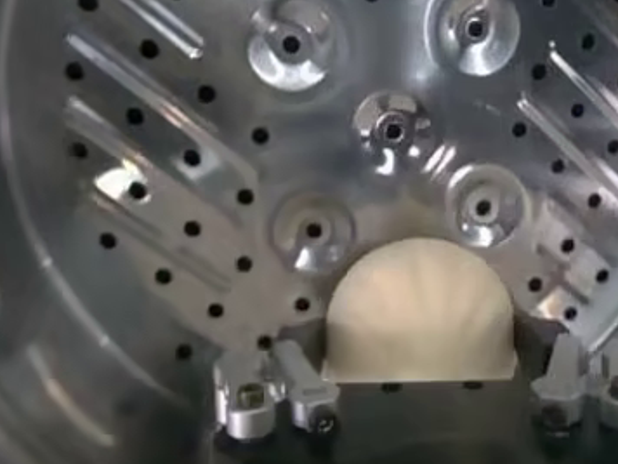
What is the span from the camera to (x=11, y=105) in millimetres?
212

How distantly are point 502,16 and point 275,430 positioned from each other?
0.17m

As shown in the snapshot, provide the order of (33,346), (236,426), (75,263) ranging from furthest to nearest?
1. (75,263)
2. (33,346)
3. (236,426)

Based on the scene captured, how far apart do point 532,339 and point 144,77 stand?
6.82 inches

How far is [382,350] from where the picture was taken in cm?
21.9

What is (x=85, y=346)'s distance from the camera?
0.745ft

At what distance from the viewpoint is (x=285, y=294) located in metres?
0.25

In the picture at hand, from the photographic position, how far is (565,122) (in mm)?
229

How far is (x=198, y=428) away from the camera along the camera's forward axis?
0.822 feet

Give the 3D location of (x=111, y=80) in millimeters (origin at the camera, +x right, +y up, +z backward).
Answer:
(-70, 55, -220)

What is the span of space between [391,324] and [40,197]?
135 mm

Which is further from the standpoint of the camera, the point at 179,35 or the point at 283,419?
the point at 179,35

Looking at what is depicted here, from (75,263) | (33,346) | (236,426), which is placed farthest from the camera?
(75,263)

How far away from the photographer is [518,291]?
0.25 meters

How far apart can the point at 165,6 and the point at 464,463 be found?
0.589 ft

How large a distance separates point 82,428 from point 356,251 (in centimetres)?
11.5

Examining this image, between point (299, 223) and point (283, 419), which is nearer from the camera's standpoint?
point (283, 419)

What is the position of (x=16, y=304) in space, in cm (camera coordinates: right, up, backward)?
(-9.4, -2.3, -20.6)

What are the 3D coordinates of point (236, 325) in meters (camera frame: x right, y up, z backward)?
(-0.029, -0.039, -0.249)

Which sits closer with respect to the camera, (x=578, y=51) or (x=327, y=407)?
(x=327, y=407)

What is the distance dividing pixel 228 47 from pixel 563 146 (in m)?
0.14

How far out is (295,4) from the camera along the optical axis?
213 millimetres

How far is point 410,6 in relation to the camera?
0.21m
